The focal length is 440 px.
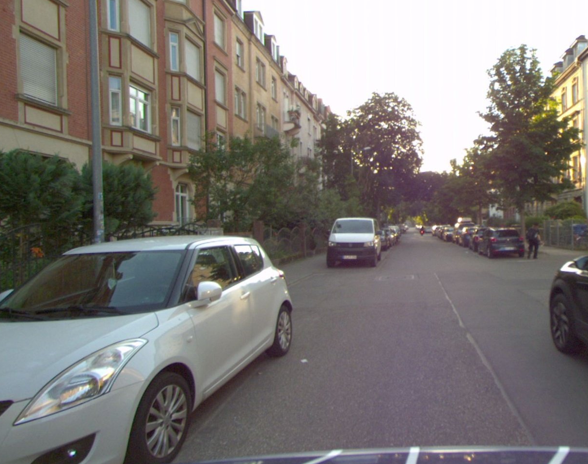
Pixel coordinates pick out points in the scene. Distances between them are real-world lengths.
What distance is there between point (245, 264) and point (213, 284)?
0.50 metres

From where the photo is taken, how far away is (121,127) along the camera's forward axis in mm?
19112

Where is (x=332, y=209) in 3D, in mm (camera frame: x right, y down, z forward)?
(3001, -1581, 31374)

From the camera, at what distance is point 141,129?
20.8 m

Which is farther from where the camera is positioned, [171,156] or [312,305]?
[171,156]

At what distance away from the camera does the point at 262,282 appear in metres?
5.39

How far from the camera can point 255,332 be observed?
4.78 meters

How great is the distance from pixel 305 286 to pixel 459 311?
5905 mm

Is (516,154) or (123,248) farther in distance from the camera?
(516,154)

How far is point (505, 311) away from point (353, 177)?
3315cm

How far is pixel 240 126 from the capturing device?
103ft

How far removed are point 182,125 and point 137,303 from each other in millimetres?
19250

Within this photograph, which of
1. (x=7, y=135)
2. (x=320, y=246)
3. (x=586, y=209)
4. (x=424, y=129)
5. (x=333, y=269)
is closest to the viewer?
(x=7, y=135)

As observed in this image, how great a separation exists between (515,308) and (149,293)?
623 cm

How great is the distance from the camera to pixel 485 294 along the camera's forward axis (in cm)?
924

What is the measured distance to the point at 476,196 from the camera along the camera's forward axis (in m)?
32.7

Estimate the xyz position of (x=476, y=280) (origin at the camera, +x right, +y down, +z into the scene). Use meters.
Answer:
(5.16, 1.39, 11.61)

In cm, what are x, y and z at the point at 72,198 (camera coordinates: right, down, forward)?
(-340, -55, 853)

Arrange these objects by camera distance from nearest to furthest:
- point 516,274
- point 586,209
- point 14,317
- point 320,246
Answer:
point 14,317
point 516,274
point 320,246
point 586,209

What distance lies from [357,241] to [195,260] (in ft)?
41.8

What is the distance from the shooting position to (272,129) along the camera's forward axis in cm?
3463

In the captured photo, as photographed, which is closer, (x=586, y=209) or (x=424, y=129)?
(x=586, y=209)

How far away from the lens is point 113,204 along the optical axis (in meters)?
8.81
